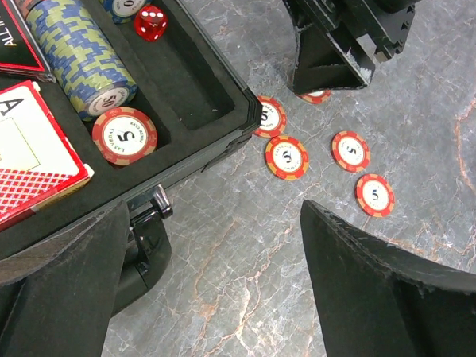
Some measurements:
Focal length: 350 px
From the end effector fingertips to the chip at (287, 160) it is 0.156 m.
Taken left-right from the claw, the red die at (151, 18) is located 0.045 m to the left.
